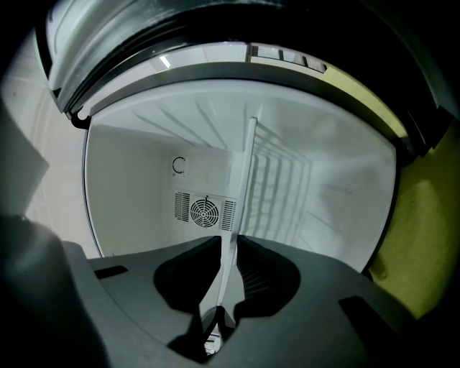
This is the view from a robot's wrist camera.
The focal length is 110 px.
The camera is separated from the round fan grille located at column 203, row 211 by 29.3 centimetres.
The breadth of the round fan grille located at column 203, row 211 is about 8.2 centimetres.
